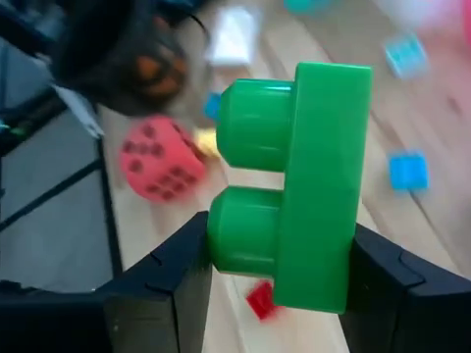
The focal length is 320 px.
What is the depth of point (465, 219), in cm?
28.8
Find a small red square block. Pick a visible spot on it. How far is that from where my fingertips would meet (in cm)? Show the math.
Where the fingertips would meet: pixel (274, 228), depth ≈ 10.9 cm
Small red square block: pixel (260, 295), depth ≈ 32.3 cm
Forward = object depth - fingertip depth = 32.3 - 10.9 = 21.4 cm
Right of the fingertips ≈ 0.7 cm
Down from the fingertips ≈ 10.5 cm
Distance = √(forward² + right² + down²) = √(21.4² + 0.7² + 10.5²) = 23.8 cm
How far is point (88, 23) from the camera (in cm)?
48.1
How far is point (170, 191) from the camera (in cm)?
40.5
